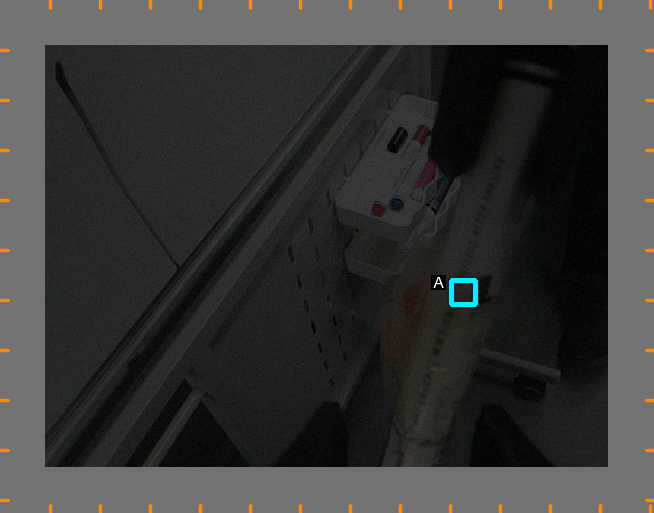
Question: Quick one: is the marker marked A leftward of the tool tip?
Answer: no

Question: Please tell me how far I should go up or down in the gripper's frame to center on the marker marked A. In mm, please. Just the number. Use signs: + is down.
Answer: -25

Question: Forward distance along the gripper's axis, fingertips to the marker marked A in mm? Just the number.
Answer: 21

